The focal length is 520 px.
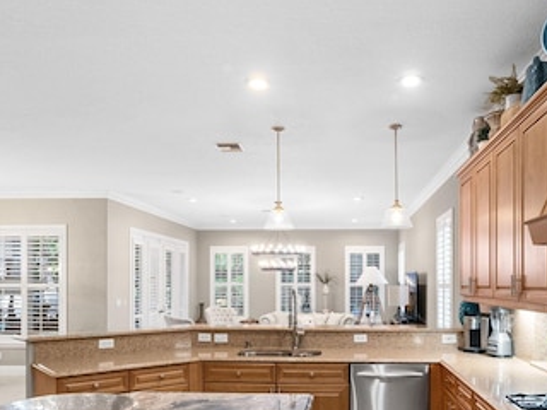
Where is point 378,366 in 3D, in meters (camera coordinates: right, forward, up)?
(0.82, 3.83, -1.26)

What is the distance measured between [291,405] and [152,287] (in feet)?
27.0

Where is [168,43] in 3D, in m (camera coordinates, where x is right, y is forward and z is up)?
(-0.58, 3.22, 0.89)

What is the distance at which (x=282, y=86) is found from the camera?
12.3 feet

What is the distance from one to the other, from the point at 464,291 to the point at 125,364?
8.74ft

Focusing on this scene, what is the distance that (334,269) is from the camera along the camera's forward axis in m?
12.3

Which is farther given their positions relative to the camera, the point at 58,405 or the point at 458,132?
the point at 458,132

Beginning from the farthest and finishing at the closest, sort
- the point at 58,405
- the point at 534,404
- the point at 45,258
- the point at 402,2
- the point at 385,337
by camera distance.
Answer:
1. the point at 45,258
2. the point at 385,337
3. the point at 402,2
4. the point at 534,404
5. the point at 58,405

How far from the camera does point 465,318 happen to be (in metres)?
4.30

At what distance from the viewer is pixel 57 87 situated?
158 inches

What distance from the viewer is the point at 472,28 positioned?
112 inches

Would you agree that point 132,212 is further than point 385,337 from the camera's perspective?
Yes

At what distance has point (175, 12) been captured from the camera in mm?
2873

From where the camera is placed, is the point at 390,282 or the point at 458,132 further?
the point at 390,282

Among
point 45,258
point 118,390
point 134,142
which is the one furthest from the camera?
point 45,258

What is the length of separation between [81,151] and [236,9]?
354 cm

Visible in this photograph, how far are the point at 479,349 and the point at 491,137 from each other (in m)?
1.92

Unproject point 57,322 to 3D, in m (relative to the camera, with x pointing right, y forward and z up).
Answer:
(-3.34, 8.26, -1.88)

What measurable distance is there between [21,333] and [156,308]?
2.40m

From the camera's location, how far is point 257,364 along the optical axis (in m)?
4.09

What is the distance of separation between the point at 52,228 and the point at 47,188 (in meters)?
0.72

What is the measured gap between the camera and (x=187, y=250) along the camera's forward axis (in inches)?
475

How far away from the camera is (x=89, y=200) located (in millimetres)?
8357
